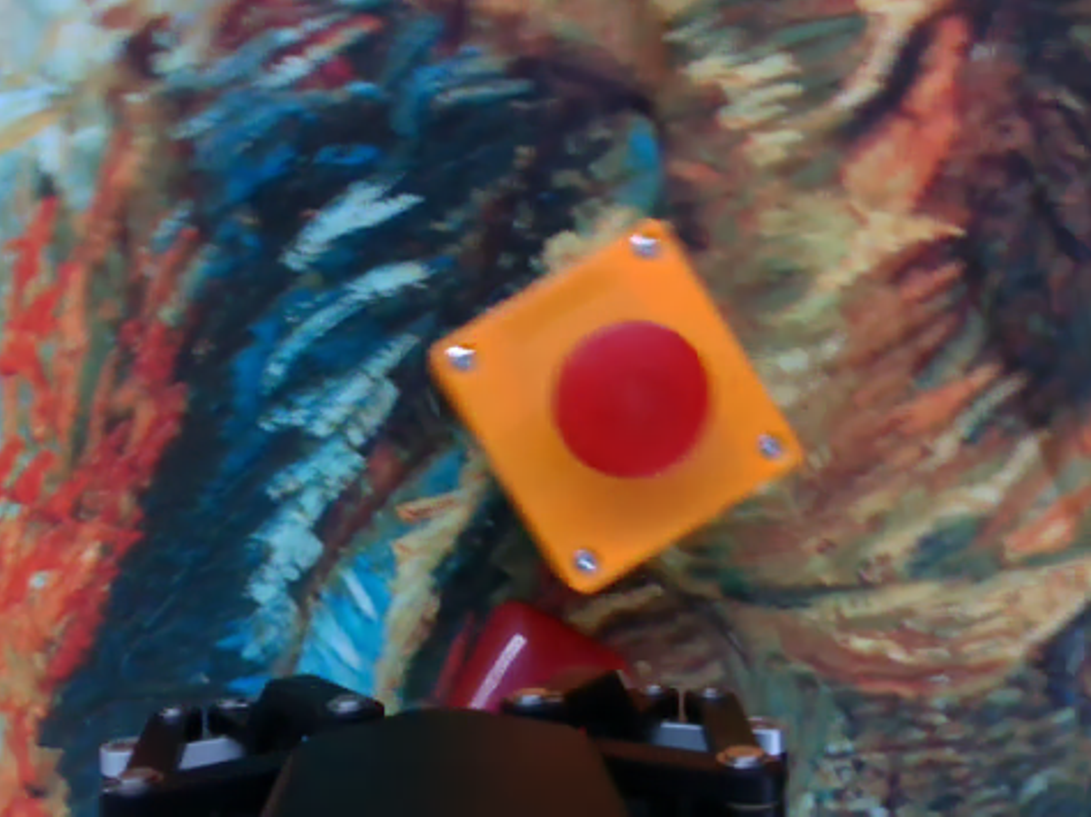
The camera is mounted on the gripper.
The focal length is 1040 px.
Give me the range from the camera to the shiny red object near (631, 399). Around 10.0 inches.
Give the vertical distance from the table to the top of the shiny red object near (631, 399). Around 3.4 inches.
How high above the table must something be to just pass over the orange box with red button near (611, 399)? Around 3.4 inches.
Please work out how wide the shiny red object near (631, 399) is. Around 1.4 inches.
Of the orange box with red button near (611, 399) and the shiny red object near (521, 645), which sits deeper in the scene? The shiny red object.
